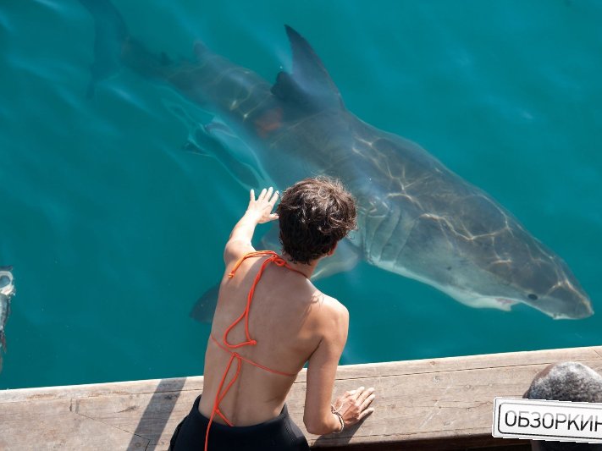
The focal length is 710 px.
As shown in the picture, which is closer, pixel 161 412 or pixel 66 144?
pixel 161 412

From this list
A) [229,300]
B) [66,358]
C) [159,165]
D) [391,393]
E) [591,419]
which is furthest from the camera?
[159,165]

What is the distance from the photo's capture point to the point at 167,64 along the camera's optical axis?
6517 mm

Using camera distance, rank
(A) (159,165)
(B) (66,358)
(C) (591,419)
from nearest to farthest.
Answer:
(C) (591,419), (B) (66,358), (A) (159,165)

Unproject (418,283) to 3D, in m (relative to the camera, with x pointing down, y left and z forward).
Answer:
(0.46, -0.95, 5.71)

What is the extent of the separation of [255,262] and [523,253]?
3.23 m

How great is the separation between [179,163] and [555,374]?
485cm

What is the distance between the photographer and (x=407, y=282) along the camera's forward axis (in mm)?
5758

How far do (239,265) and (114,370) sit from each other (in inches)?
124

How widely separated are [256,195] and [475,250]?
213 cm

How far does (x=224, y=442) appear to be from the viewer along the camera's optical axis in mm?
2430

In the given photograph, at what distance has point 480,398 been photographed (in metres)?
2.87

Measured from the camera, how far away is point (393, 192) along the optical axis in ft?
18.1

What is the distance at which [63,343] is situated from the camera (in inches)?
210

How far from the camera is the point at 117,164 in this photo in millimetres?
6253

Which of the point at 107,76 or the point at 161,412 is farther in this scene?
the point at 107,76

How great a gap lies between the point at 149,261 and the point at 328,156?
5.46 feet

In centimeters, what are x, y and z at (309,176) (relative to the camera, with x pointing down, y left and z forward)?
(-39, -7, 571)

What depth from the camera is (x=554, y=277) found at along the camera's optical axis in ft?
16.5

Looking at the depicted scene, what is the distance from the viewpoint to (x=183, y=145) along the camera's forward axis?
647cm

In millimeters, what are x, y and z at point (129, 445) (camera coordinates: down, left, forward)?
(859, 667, 2787)

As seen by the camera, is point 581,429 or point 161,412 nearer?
point 581,429

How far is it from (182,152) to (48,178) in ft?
3.81
